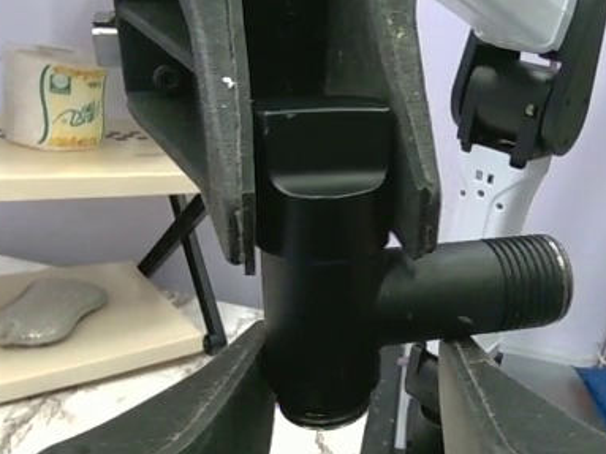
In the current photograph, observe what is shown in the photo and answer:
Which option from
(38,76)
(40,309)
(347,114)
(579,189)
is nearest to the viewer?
(347,114)

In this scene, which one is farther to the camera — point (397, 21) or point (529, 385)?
point (529, 385)

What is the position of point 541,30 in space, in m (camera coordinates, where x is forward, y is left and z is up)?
(0.403, -0.160, 0.131)

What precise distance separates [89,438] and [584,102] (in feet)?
1.482

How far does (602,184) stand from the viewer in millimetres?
789

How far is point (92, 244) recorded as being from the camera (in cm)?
94.6

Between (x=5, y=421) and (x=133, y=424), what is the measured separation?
610 millimetres

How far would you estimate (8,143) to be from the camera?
0.682 meters

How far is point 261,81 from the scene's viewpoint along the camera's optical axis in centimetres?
17.0

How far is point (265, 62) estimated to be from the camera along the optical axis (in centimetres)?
16.8

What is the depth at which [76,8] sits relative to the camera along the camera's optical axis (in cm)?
85.5

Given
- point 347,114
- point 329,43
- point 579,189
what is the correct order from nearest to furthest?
point 347,114 < point 329,43 < point 579,189

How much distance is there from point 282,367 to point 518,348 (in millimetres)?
829

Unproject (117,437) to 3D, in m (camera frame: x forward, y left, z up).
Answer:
(0.084, 0.024, -0.028)

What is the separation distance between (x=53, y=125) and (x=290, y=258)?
2.078 ft

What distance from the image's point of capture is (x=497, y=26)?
0.394m

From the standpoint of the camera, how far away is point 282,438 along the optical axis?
2.088 feet

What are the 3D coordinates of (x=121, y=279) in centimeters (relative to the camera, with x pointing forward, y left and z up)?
(86.3, 24.0, -7.1)

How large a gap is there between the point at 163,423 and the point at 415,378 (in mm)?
512

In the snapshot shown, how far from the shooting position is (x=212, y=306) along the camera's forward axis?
781mm

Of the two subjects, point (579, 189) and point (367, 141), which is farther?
point (579, 189)

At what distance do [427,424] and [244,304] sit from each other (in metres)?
0.419
